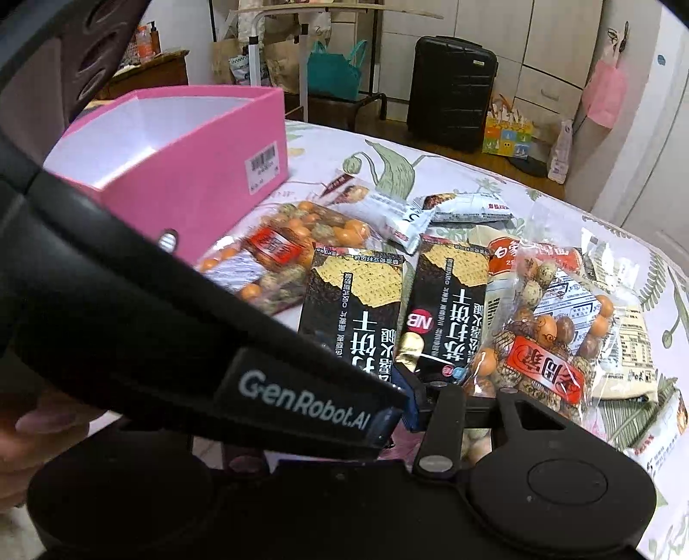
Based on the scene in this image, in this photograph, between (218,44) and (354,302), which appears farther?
(218,44)

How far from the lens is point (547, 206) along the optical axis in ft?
1.080

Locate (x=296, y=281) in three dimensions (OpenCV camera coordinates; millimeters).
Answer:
(-30, -12, 217)

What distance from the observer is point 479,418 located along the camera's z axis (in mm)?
86

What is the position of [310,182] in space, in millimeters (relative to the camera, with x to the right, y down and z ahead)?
(-33, -129, 341)

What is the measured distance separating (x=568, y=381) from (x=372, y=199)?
0.212 m

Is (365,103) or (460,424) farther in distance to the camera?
(365,103)

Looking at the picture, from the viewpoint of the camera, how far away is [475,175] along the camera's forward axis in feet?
1.229

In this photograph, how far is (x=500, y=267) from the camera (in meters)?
0.223

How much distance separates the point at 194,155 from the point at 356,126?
1.470 meters

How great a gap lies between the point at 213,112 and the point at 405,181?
24.4cm

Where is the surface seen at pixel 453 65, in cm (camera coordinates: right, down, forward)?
(48.4, -99.7, 104.2)

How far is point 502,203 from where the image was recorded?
0.282 metres

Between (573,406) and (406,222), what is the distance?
18.7 centimetres

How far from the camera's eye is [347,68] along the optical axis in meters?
1.216

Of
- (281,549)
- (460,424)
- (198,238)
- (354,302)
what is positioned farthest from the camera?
(198,238)

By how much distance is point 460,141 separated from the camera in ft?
4.357

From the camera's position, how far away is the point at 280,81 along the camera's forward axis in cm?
130.2

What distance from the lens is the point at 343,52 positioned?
1.381 meters

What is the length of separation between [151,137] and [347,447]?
20.68 inches

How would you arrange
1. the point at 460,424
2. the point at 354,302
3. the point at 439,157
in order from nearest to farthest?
the point at 460,424 → the point at 354,302 → the point at 439,157

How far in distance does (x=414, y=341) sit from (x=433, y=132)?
1.463 m

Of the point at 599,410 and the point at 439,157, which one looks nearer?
the point at 599,410
